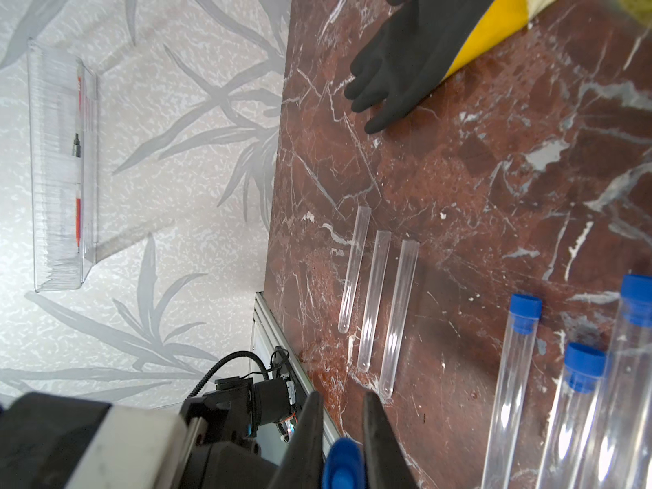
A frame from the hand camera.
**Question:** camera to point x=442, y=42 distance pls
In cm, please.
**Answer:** Maybe 19.5 centimetres.

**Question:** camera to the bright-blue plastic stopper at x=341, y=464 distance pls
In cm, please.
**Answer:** Maybe 7.1 centimetres.

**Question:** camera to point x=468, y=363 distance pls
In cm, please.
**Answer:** Maybe 19.9 centimetres.

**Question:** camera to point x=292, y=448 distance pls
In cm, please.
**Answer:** Maybe 6.9 centimetres.

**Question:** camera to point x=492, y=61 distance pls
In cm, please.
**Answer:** Maybe 18.8 centimetres.

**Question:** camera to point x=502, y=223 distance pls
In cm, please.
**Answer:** Maybe 17.9 centimetres.

